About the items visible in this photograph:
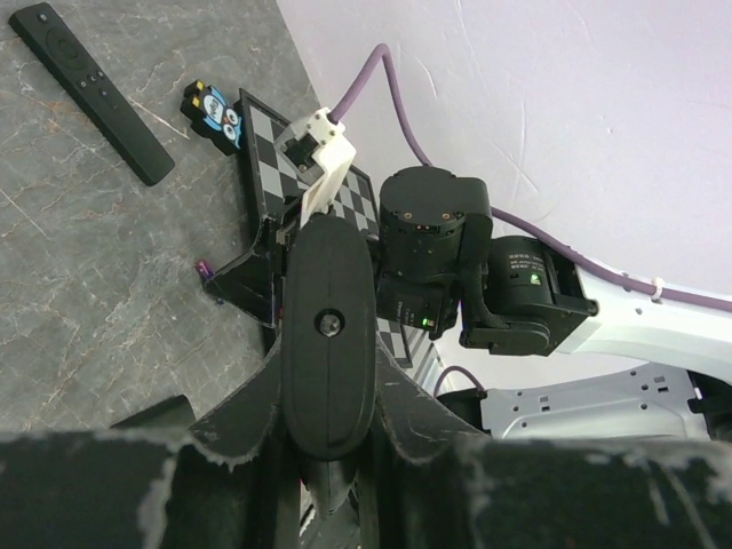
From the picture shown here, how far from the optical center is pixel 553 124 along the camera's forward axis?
0.717 meters

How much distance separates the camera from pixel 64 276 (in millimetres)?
319

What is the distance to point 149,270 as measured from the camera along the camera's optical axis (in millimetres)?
383

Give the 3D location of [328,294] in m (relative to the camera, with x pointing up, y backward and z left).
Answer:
(-0.003, -0.081, 0.006)

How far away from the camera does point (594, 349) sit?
375 millimetres

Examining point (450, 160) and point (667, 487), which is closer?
point (667, 487)

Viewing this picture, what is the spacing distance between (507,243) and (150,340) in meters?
0.277

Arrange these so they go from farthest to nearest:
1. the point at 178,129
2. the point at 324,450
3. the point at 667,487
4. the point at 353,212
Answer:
the point at 353,212 > the point at 178,129 > the point at 324,450 > the point at 667,487

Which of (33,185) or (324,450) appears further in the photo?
(33,185)

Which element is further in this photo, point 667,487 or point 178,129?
point 178,129

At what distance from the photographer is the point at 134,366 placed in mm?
347

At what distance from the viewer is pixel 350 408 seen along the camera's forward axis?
0.248 ft

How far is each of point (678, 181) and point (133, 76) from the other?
0.687m

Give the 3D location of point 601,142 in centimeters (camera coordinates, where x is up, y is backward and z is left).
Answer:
(18.4, -70.6, -32.7)

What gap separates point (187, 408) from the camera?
1.198 feet

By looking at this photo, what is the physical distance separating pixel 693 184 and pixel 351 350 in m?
0.764

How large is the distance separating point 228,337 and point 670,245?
2.061 feet

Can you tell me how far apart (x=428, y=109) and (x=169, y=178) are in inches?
18.05

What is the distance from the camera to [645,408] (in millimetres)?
459

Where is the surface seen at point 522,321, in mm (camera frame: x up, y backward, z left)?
(-32, -338, -104)

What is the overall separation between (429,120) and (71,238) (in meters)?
0.571

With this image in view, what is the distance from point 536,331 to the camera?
33.6cm

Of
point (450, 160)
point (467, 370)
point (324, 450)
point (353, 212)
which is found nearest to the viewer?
point (324, 450)
